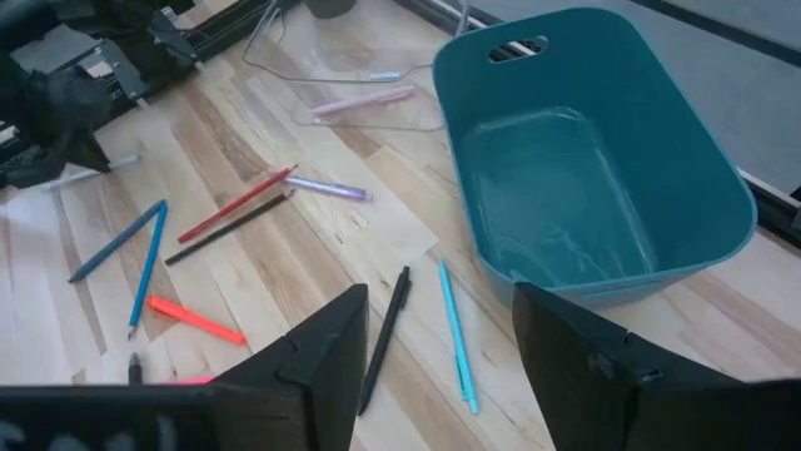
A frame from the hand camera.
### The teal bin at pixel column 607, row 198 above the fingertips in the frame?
Yes.

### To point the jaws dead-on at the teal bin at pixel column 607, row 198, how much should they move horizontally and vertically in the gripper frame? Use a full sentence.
In the gripper's frame, pointing the fingers straight at the teal bin at pixel column 607, row 198 calls for a shift of 19.8 cm to the right and 6.0 cm down.

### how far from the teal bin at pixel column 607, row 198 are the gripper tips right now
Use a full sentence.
The gap between the jaw tips and the teal bin is about 36.3 cm.

